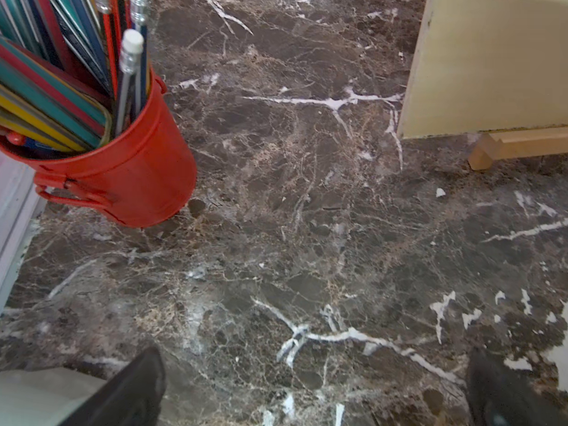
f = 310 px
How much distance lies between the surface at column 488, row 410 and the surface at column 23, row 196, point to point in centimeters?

37.2

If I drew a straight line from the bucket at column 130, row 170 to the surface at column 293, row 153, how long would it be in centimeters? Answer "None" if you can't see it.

15.2

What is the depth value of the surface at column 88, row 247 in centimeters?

28.6

